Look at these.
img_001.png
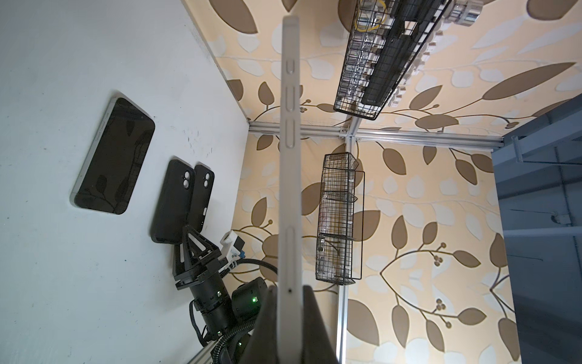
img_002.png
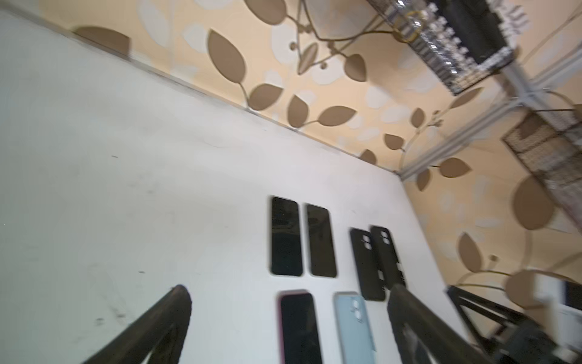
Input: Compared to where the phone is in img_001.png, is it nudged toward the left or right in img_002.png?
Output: right
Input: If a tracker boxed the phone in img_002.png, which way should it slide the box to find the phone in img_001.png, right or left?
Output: left
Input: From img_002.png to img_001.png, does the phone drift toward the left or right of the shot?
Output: left
